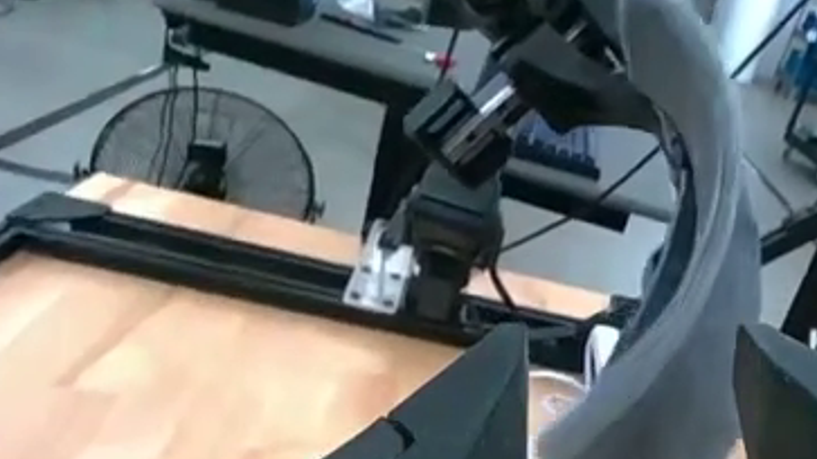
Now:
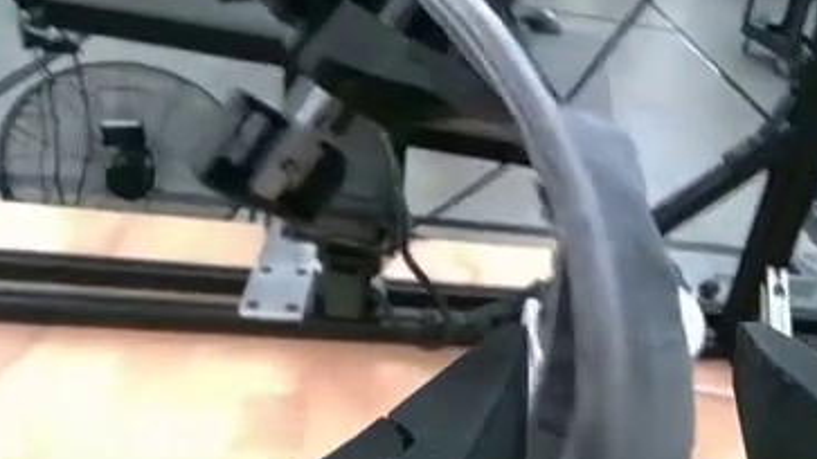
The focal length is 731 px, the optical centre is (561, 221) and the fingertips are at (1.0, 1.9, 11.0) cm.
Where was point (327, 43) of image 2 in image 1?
[524, 50]
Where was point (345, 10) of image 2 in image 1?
[542, 29]
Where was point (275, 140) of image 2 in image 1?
[465, 119]
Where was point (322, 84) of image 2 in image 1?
[514, 79]
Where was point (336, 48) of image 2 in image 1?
[530, 54]
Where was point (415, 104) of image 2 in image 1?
[574, 107]
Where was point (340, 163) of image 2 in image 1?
[504, 149]
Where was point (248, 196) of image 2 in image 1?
[440, 158]
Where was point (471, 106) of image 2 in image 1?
[620, 109]
